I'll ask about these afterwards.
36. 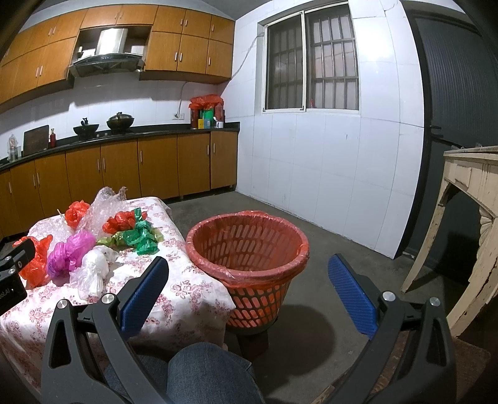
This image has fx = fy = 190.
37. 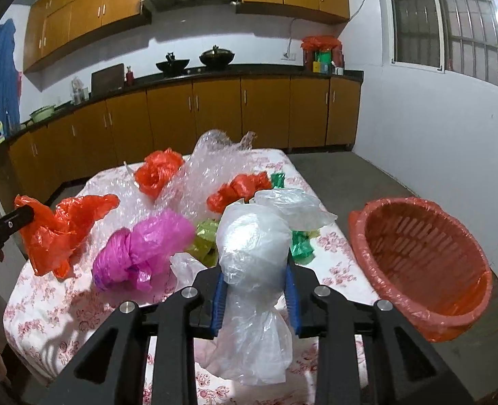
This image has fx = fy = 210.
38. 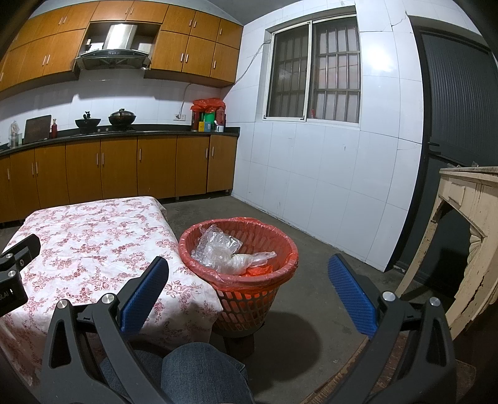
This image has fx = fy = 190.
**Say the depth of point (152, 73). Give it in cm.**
approx. 160.8 cm

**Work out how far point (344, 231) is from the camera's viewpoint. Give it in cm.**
approx. 137.7 cm

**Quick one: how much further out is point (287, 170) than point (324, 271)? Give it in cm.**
approx. 62.0 cm

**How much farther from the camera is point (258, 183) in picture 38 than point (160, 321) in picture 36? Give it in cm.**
185.9 cm

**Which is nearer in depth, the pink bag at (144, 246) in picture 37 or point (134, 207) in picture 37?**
the pink bag at (144, 246) in picture 37

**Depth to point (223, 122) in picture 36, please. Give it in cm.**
approx. 234.8 cm

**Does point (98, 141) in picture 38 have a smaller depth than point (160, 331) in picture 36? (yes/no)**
no

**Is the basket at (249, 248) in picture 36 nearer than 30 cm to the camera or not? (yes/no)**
no

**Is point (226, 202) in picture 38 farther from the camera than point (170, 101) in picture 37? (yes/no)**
yes

